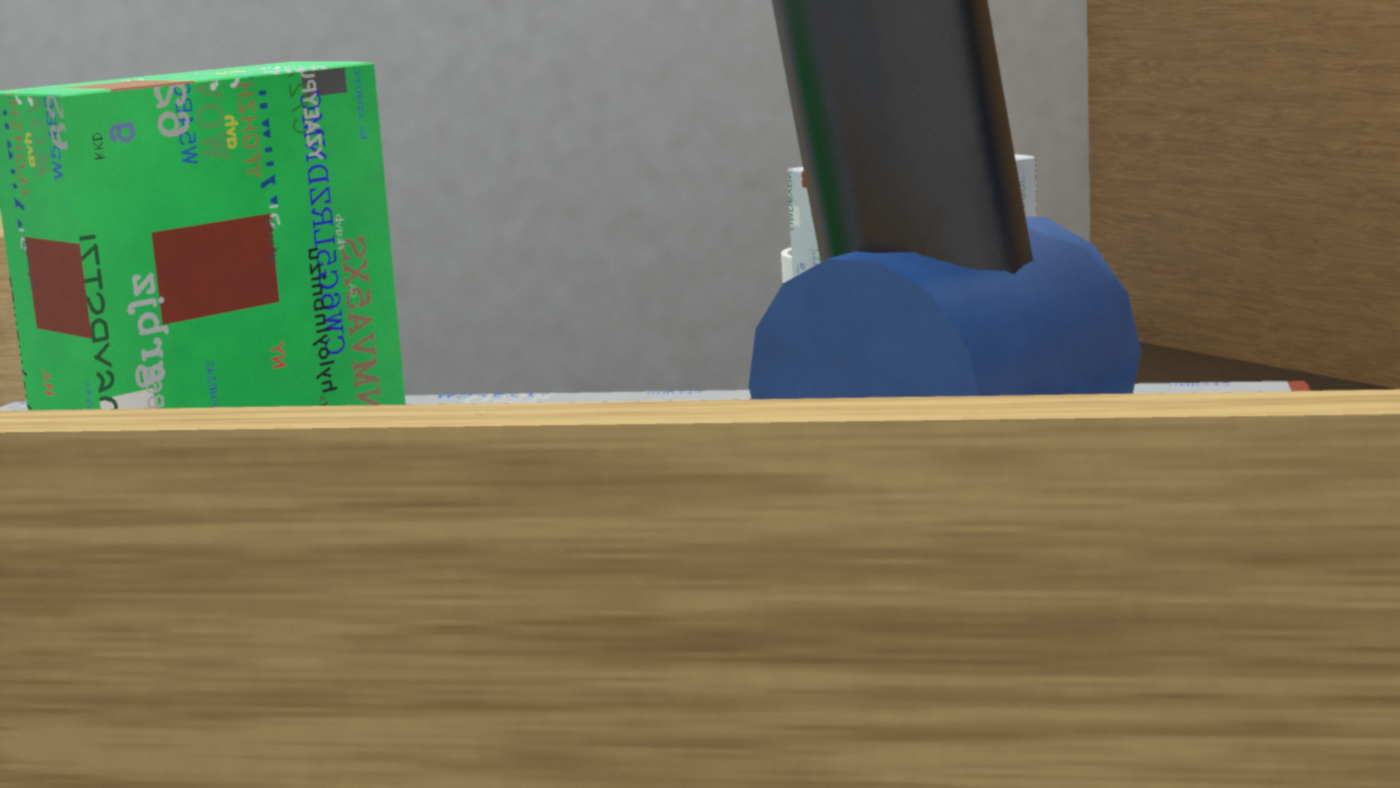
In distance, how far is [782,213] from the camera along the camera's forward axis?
15.007ft

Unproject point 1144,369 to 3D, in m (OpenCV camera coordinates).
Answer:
(1.048, -0.058, 4.728)

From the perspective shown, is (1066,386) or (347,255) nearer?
(1066,386)

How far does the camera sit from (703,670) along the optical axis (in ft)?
1.35

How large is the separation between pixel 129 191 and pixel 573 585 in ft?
1.45

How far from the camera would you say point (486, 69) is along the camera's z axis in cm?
410.7

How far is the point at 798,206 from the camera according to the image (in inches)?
38.32

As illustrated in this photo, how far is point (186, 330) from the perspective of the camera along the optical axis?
2.671 feet

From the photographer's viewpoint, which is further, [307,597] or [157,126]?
[157,126]

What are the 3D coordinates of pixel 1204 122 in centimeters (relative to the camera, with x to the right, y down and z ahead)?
(119.1, -64.1, 473.3)

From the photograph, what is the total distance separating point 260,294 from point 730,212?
3685mm

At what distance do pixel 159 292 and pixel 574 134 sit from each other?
3478mm

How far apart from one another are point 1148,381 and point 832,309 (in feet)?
13.10

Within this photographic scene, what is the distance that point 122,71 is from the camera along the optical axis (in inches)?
145.63

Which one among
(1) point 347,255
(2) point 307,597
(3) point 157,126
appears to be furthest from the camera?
(1) point 347,255

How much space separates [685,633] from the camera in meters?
0.41

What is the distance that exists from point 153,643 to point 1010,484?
18.8 centimetres

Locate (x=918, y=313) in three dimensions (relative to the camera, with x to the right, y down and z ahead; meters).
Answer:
(0.077, -0.028, 0.709)

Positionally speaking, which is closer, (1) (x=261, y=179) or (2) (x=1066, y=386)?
(2) (x=1066, y=386)

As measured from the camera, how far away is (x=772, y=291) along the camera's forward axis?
4593mm

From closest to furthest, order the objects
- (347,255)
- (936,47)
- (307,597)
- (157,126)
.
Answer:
1. (307,597)
2. (936,47)
3. (157,126)
4. (347,255)

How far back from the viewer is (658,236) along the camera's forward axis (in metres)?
4.40

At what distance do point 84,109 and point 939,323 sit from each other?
1.111ft
